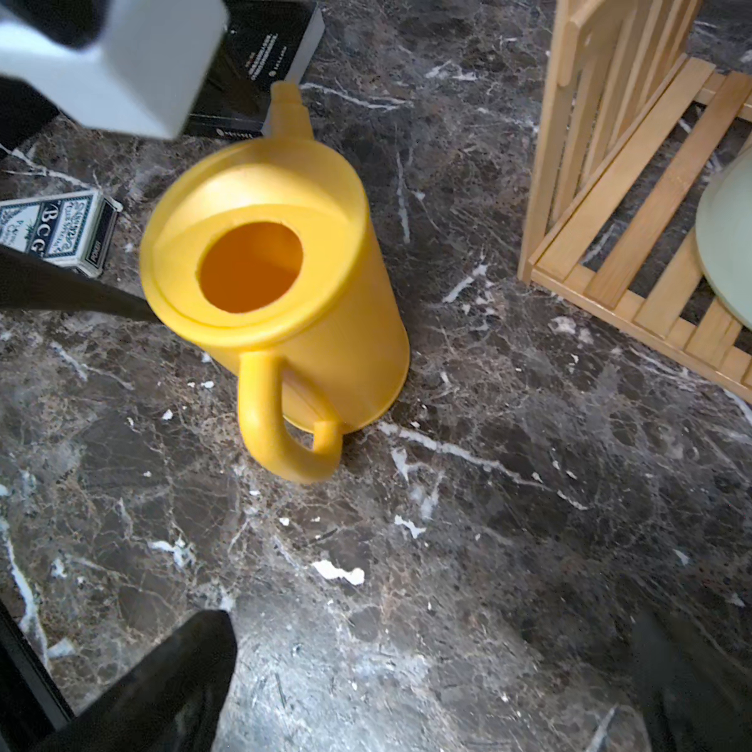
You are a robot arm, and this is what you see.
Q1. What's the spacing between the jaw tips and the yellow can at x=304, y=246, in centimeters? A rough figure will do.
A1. approx 12 cm

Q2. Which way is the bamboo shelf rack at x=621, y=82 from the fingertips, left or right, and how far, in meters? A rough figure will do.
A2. Roughly 0.10 m right.

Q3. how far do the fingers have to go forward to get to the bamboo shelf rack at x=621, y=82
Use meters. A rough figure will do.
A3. I'd say 0.20 m.

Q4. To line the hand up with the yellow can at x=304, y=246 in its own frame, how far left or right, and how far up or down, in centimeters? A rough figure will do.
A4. Shift 5 cm left and 6 cm up.

